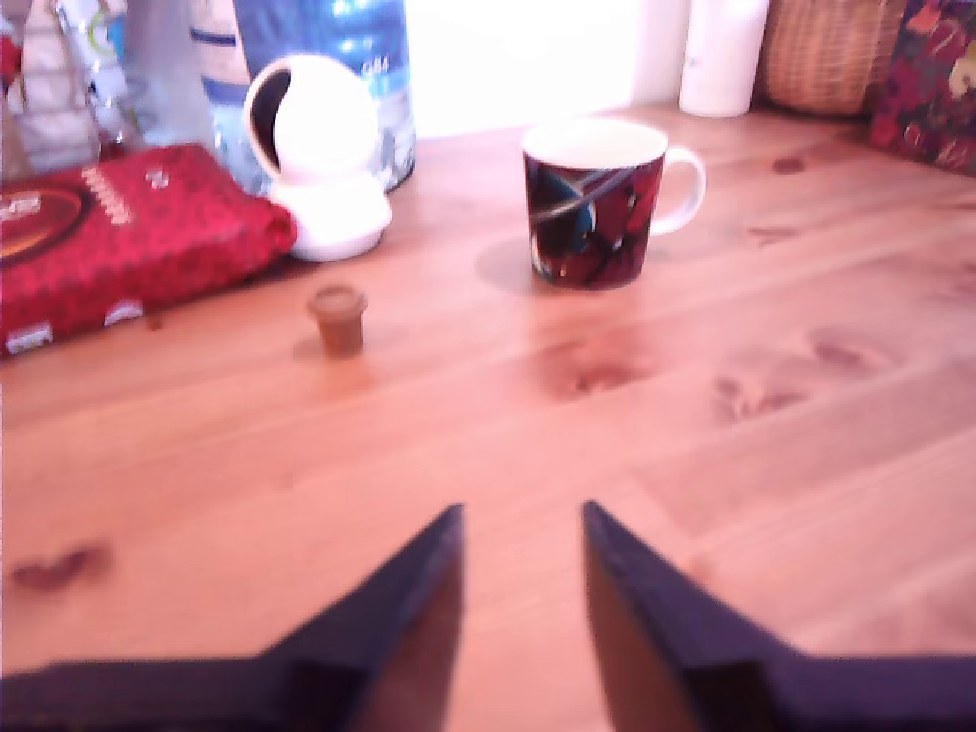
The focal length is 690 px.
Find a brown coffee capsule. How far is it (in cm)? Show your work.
Pixel: (337, 305)
Endpoints: (337, 284), (337, 356)
Span in pixels = 356 - 284 = 72 px
True span ≈ 3.7 cm
Depth = focal length × true span / span in pixels = 690 × 3.7 / 72 = 35.5 cm
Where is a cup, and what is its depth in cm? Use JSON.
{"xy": [595, 168], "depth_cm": 35.9}
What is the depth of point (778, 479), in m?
0.279
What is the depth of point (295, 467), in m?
0.292
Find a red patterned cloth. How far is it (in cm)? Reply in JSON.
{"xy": [926, 113], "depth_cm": 55.4}
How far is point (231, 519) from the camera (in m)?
0.269
